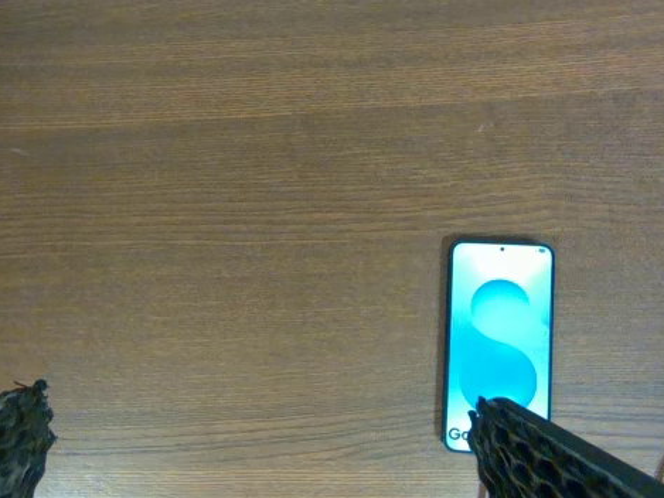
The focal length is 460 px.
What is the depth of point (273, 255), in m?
0.37
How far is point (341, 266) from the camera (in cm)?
36.3
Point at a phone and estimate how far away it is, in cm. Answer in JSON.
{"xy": [500, 270], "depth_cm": 34.4}
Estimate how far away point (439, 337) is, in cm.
35.4
